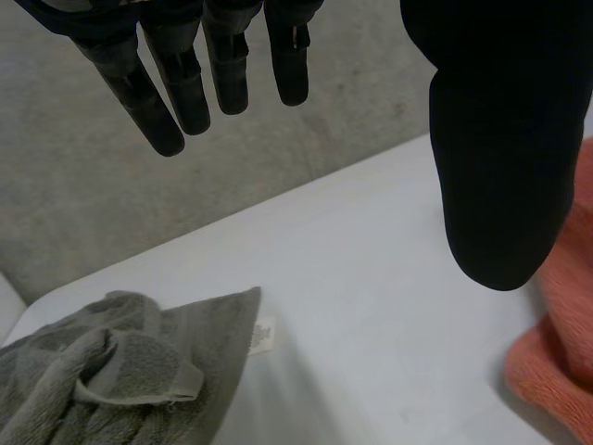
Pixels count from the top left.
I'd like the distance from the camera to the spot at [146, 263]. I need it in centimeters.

About 61.0 centimetres.

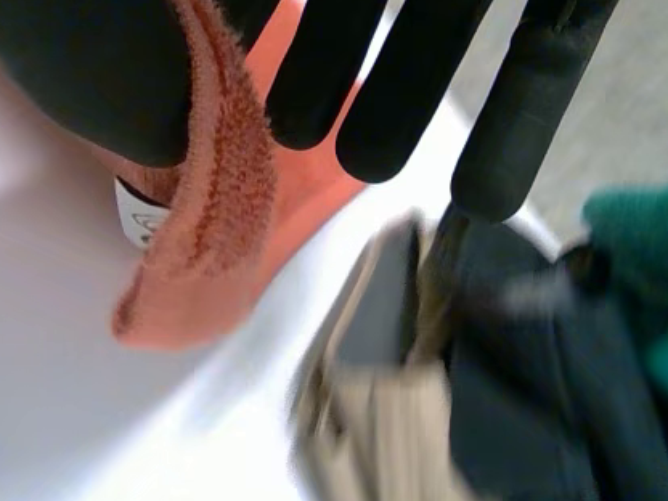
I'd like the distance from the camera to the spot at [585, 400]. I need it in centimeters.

About 20.1 centimetres.

